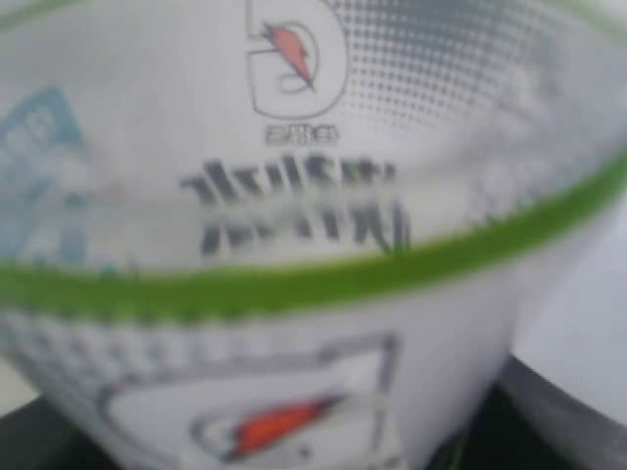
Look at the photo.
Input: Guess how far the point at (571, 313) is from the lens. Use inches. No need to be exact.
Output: Roughly 6 in.
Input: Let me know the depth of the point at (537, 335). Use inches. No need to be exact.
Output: Close to 6 in.
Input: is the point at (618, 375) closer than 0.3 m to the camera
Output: yes
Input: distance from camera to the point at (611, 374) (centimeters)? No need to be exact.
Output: It's roughly 15 cm from the lens.
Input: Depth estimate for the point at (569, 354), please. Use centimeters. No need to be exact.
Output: The point at (569, 354) sits about 15 cm away.
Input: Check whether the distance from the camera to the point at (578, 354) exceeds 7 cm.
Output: yes
